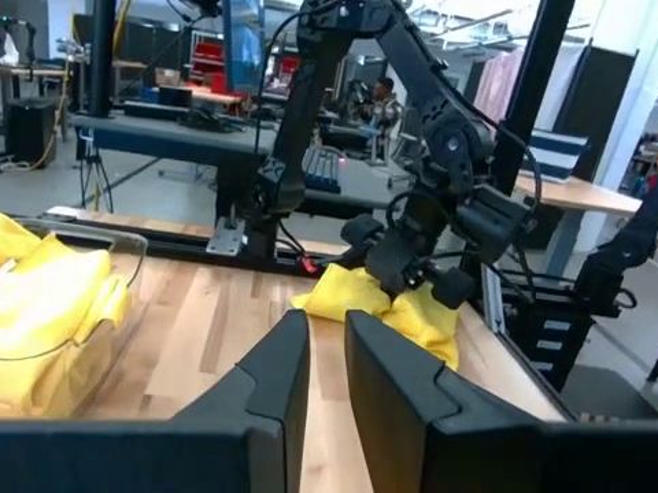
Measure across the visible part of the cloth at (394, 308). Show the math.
Actual size ≈ 19.1 cm
Edge pixels: (319, 279), (454, 331)
Size in pixels = sqrt((454 - 319)^2 + (331 - 279)^2) = 145 px
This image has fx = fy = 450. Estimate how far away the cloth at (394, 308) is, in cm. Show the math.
Distance from the camera = focal length * actual size / size in pixels = 450 * 19.1 / 145 = 59.3 cm
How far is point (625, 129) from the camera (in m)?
3.540
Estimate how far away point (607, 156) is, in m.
3.620
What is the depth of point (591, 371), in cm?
234.5
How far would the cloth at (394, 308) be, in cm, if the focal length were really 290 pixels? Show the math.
Distance from the camera = focal length * actual size / size in pixels = 290 * 19.1 / 145 = 38.2 cm
